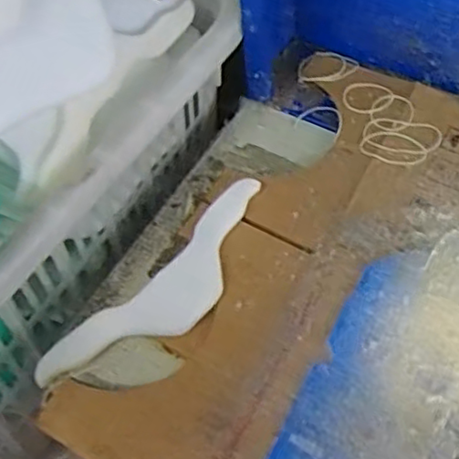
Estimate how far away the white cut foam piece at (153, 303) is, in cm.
56.5
